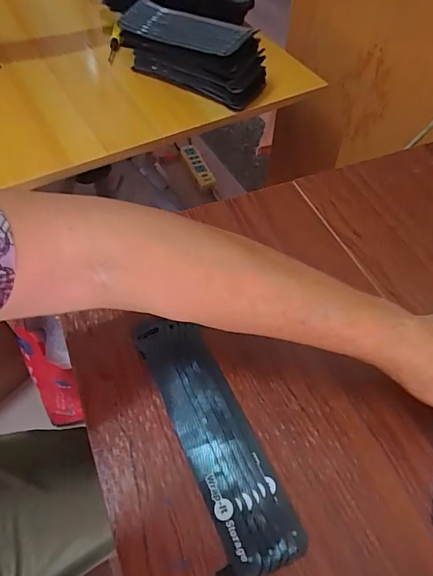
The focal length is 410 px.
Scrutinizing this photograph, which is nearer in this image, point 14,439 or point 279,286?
point 279,286

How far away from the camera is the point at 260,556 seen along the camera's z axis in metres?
0.27

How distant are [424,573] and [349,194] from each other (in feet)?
1.17

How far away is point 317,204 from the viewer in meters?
0.45

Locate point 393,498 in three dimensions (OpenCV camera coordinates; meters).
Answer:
(0.127, 0.151, 0.296)

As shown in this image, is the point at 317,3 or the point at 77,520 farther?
the point at 317,3

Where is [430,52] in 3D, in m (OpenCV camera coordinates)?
(0.341, -0.375, 0.650)

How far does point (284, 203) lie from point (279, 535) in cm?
31.0

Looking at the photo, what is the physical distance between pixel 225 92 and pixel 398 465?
53.6 cm

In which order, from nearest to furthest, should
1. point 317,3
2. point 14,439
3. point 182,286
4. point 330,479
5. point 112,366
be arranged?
point 182,286 → point 330,479 → point 112,366 → point 14,439 → point 317,3

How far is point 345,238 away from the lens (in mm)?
431

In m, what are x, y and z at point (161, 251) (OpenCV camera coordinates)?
(-0.031, -0.021, 0.235)

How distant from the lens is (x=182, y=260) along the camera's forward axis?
9.39 inches

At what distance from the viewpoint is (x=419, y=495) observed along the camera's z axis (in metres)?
0.30

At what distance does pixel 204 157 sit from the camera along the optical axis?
1.31 m

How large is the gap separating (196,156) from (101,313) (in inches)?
39.98

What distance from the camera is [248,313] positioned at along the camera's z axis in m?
0.26

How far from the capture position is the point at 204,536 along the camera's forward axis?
0.27 meters

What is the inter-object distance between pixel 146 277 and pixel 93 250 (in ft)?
0.11

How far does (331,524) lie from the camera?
0.29 meters

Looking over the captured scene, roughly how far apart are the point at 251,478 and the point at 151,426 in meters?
0.08

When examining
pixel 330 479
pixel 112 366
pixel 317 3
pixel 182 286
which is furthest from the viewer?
pixel 317 3

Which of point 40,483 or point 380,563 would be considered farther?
point 40,483
